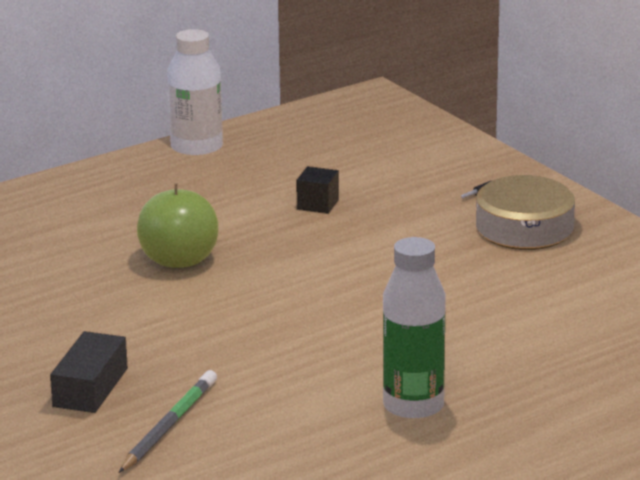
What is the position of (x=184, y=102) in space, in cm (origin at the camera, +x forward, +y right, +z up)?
(212.8, -12.6, 12.7)

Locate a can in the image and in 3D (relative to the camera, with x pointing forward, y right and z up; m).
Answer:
(525, 212), at (1.953, 0.175, 0.023)

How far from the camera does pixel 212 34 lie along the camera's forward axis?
2.438 m

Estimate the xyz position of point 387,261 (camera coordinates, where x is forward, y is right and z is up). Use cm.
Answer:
(195.2, 5.7, -1.8)

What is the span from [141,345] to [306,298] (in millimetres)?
151

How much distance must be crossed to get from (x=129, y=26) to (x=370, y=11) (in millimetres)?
2728

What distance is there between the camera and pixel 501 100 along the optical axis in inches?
95.45

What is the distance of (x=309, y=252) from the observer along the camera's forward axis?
1.968 m

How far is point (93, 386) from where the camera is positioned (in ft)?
5.658

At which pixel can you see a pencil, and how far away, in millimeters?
[169, 420], 1708 millimeters

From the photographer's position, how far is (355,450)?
5.523ft

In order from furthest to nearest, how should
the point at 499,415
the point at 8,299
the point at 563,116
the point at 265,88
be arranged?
the point at 265,88 → the point at 563,116 → the point at 8,299 → the point at 499,415

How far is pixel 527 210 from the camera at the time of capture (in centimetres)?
195.6

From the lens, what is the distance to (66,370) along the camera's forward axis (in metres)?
1.736

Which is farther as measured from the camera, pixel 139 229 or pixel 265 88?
pixel 265 88

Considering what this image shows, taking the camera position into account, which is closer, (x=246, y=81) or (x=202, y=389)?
(x=202, y=389)

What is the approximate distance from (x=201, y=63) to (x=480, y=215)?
0.317 meters

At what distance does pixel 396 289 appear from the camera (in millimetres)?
1685

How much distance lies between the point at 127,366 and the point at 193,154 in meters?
0.400
